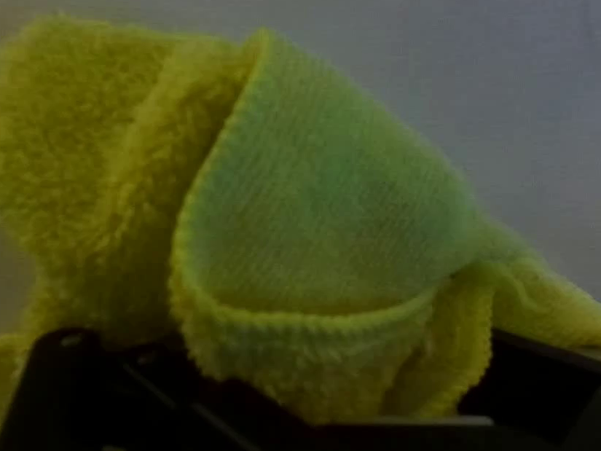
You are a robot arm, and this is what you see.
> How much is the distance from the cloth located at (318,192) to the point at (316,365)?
1.3 inches
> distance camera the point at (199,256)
Around 3.9 inches.
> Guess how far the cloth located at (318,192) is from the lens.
4.1 inches, roughly.
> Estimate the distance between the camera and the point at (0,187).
Roughly 4.2 inches from the viewpoint.
